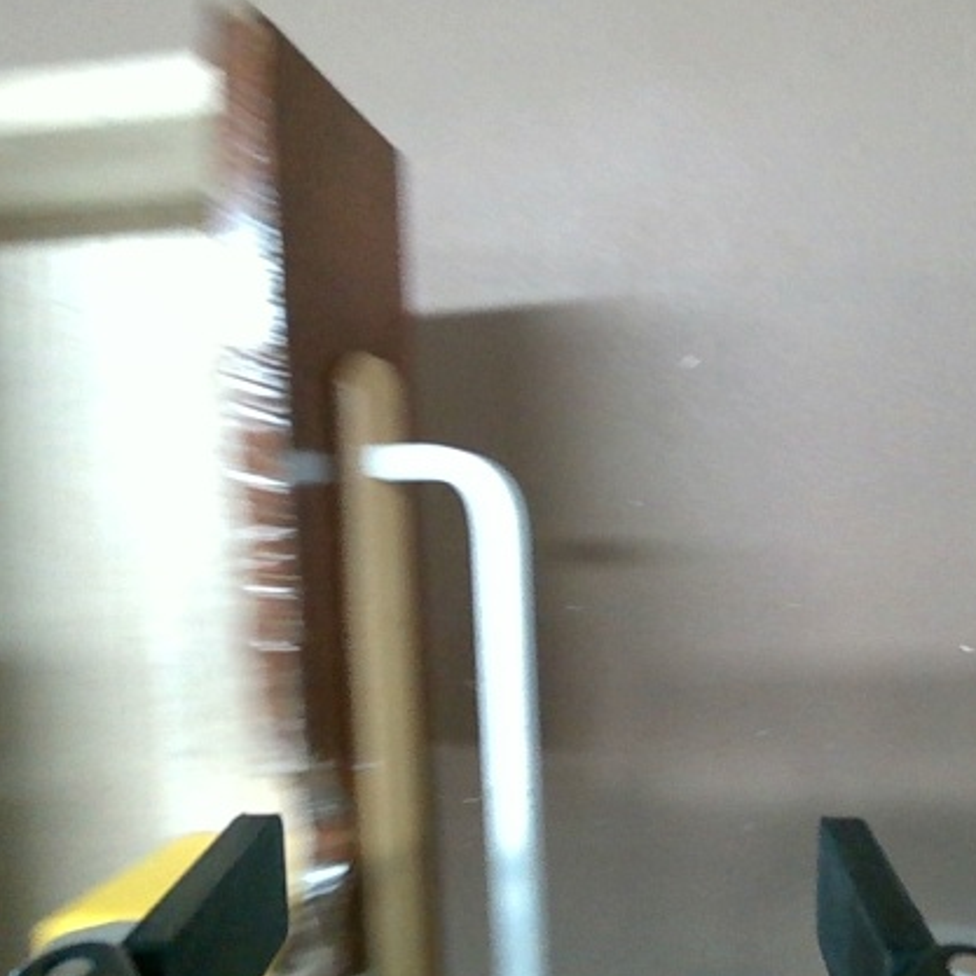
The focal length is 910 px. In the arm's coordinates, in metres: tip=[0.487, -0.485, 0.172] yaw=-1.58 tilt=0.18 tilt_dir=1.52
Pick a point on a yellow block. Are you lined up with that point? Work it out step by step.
Yellow block: at (129, 892)
Going straight down, the gripper lands at: (659, 637)
Error right in the picture: about -0.091 m
Error up in the picture: about -0.018 m
Picture right, in the arm's axes = (cos(yaw), sin(yaw)) = (cos(-1.58), sin(-1.58)) = (-0.009, -1.000)
Picture up, in the arm's axes = (-sin(yaw), cos(yaw)) = (1.000, -0.009)
Move = error right * picture right + error up * picture up = -0.091 * (-0.009, -1.000) + (-0.018) * (1.000, -0.009) = (-0.017, 0.091) m
Goal = tip + move = (0.487, -0.485) + (-0.017, 0.091) = (0.470, -0.394) m
Length of the move = sqrt((-0.017)^2 + 0.091^2) = 0.093 m
Lined up (within 0.02 m)? 0.093 >= 0.02, so no
